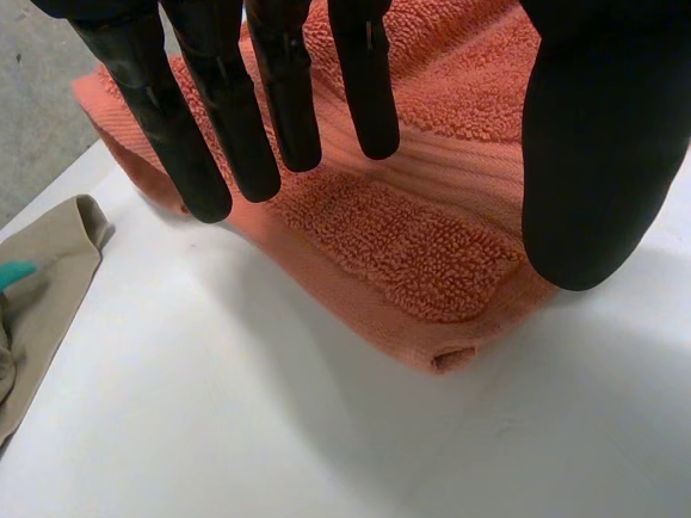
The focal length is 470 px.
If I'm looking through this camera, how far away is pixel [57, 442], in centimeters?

Estimated at 17.6 centimeters.

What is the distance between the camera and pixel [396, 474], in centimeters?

I'd estimate 10.6 centimeters.

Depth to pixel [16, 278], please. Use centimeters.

Around 24.5 centimeters.

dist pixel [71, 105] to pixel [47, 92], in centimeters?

2.3 centimeters or so.

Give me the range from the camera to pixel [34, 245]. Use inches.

10.9 inches.

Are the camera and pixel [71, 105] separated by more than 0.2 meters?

yes

